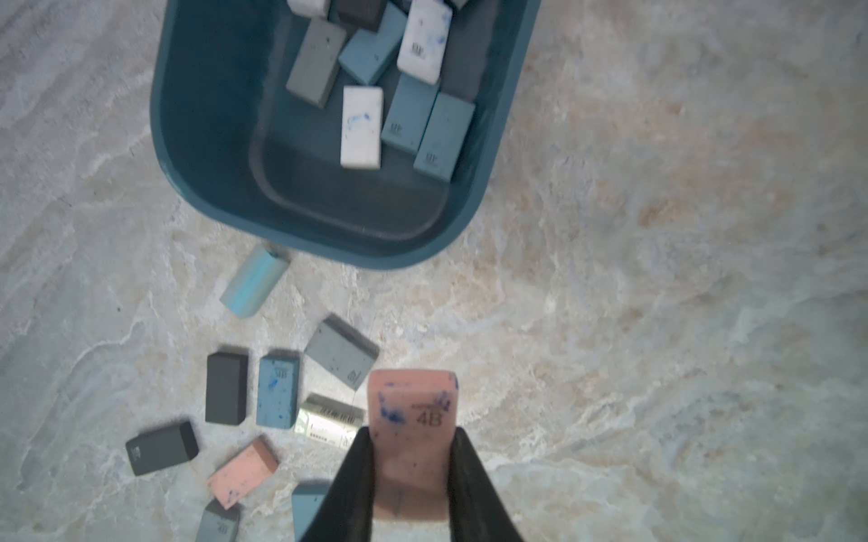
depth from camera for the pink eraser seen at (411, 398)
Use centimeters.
Close to 8.2 cm.
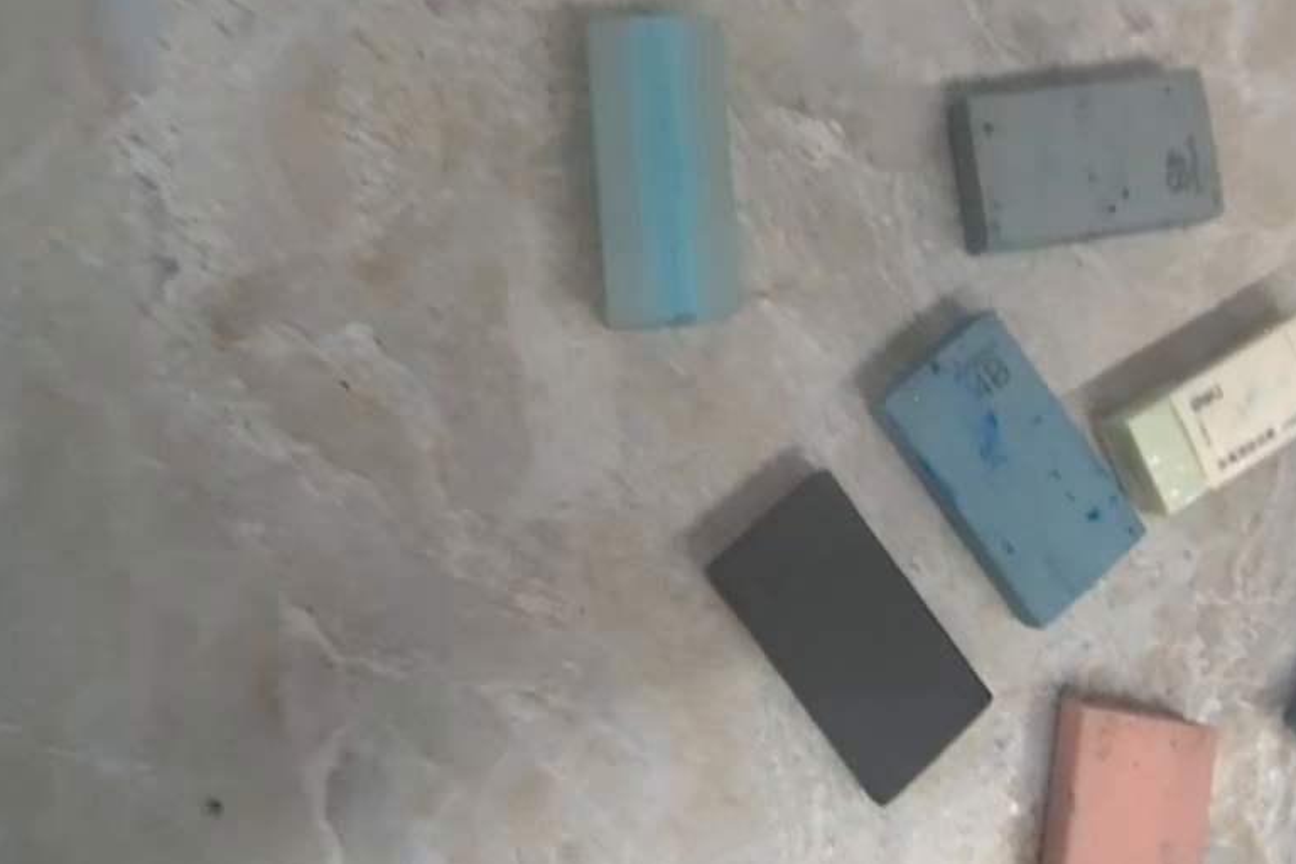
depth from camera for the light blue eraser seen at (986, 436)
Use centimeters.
Close to 18.6 cm.
